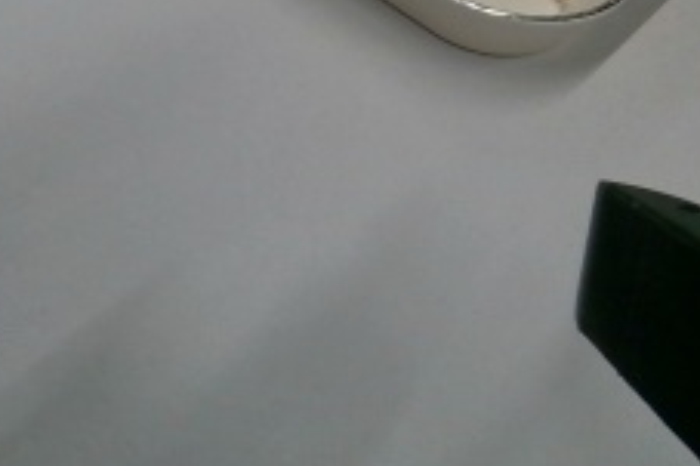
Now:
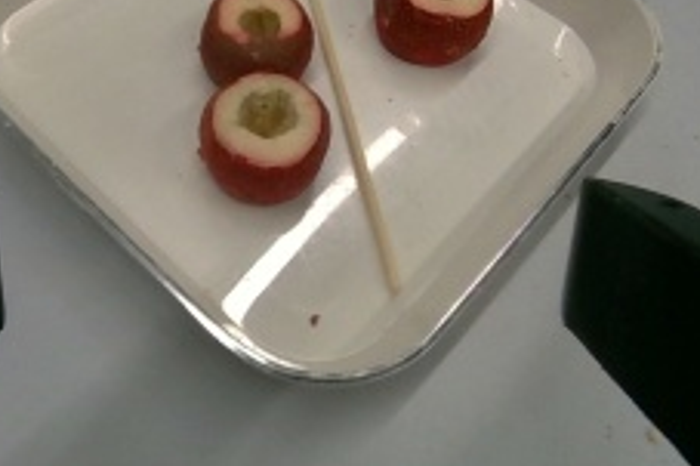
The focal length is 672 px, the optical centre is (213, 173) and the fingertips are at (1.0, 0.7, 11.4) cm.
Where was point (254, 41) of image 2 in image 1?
out of view
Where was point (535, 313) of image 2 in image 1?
[684, 35]
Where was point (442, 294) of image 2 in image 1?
out of view
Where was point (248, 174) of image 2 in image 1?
out of view
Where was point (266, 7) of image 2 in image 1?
out of view
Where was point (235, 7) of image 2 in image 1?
out of view
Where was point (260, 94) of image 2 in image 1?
out of view
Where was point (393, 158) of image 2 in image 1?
out of view
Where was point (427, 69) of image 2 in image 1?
out of view
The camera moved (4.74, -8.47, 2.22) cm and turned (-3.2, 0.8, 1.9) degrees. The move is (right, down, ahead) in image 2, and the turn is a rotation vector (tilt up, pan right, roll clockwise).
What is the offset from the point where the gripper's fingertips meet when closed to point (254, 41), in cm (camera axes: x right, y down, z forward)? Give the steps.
Same point in image 1: out of view, so can't triangulate
Depth: about 16.6 cm
Right of the camera = (x - centre x) * depth / focal length = (254 - 213) * 16.6 / 672 = 1.0 cm
Down from the camera = (y - centre y) * depth / focal length = (41 - 173) * 16.6 / 672 = -3.3 cm
From the fingertips = (right, down, depth) - fingertips = (1.0, -3.3, 16.6) - (1.0, 0.7, 11.4) = (0.0, -4.0, 5.2) cm
Between the fingers? no
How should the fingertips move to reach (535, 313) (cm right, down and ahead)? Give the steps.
Same point in image 1: (684, 35)
Lens distortion: small
With the camera's turn undone = (684, 35) rotated by (3.2, -0.8, -1.9) degrees = (671, -19)
Shift in y = -19 - 313 = -332 px
Pixels from centre = -19 - 173 = -192 px
Depth = (focal length * move down - pixels from centre * move ahead) / shift = (672 * (-8.47) - (-192) * 2.22) / (-332) = (-5691.84 - (-426.24)) / (-332) = -5265.6 / (-332) = 15.9 cm
Right of the camera = (x - centre x) * depth / focal length = (535 - 213) * 15.9 / 672 = 7.6 cm
Down from the camera = (y - centre y) * depth / focal length = (313 - 173) * 15.9 / 672 = 3.3 cm
From the fingertips = (right, down, depth) - fingertips = (7.6, 3.3, 15.9) - (1.0, 0.7, 11.4) = (6.6, 2.6, 4.5) cm
Between the fingers? no
